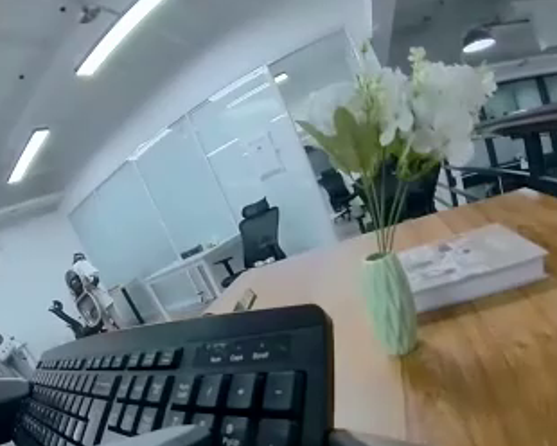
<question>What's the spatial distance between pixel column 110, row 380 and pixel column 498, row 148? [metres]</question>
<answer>6.43</answer>
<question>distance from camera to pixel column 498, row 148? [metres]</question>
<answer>4.58</answer>
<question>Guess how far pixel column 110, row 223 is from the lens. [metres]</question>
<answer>4.18</answer>
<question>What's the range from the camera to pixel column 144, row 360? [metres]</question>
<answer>0.12</answer>
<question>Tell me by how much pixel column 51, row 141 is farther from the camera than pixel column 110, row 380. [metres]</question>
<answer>3.64</answer>
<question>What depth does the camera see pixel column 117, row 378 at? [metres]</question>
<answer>0.12</answer>
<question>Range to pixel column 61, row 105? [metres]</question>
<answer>3.25</answer>
